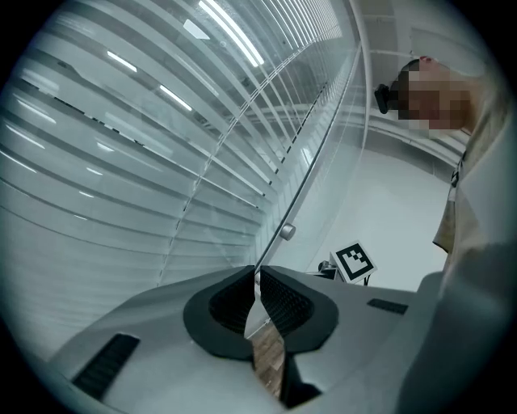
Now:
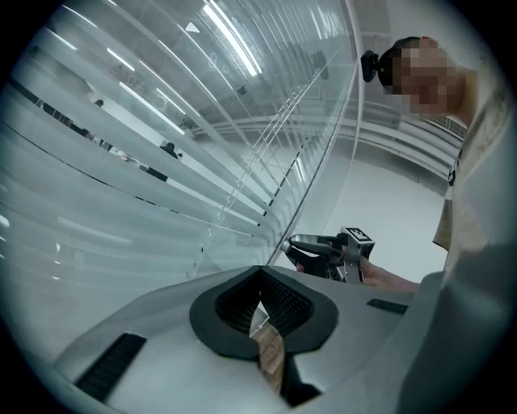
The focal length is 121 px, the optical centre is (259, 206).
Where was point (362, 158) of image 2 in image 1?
[372, 147]
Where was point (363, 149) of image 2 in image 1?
[373, 138]
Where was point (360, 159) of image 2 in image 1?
[371, 149]
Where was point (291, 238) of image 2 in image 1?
moved
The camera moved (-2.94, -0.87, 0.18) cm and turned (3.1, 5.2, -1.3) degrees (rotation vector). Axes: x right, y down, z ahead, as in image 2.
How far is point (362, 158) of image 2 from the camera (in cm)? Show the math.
Same point in image 1: (372, 147)
Lens distortion: too large to triangulate
Depth ≈ 145.3 cm
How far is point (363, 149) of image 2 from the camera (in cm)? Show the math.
Same point in image 1: (373, 138)
Lens distortion: too large to triangulate
Depth ≈ 151.2 cm
